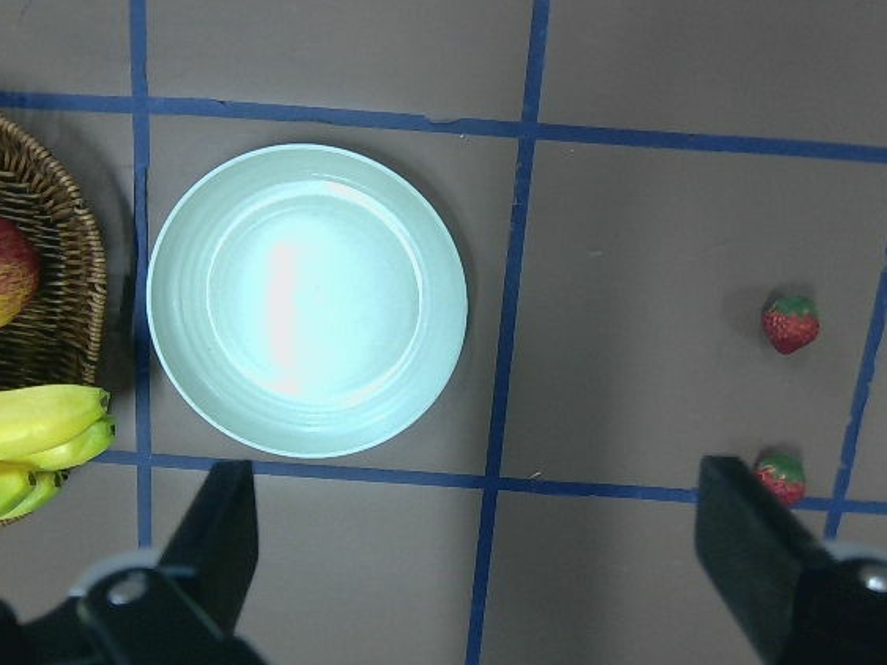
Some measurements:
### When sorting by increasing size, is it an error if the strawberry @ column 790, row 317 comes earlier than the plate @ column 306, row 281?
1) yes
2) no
2

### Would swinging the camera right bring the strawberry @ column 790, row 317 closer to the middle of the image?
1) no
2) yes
2

